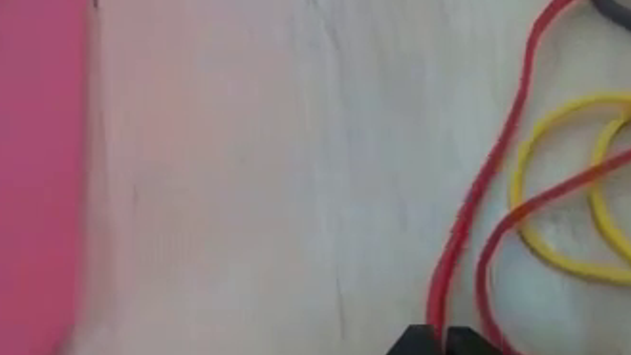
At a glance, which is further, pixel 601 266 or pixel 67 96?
pixel 67 96

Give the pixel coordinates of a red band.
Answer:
(471, 205)

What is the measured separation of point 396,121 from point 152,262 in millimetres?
57

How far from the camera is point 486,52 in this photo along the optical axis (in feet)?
0.401

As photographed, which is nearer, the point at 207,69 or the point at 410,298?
the point at 410,298

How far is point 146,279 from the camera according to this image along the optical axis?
12.7 cm

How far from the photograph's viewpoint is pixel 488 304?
10.7 cm

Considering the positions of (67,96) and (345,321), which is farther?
(67,96)

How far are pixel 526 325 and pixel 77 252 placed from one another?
0.091m

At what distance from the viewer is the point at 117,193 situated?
13.5 cm

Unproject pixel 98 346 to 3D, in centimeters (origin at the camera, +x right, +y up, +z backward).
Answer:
(-4.3, -3.4, -12.6)

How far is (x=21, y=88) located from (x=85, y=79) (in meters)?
0.015

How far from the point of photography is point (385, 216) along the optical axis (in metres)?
0.118

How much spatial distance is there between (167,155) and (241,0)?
0.038 m

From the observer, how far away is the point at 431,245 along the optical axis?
0.372 feet

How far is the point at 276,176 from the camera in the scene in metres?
0.127

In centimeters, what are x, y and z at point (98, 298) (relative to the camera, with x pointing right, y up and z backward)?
(-4.4, -2.5, -12.9)

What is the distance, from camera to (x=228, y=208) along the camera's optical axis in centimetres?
12.7
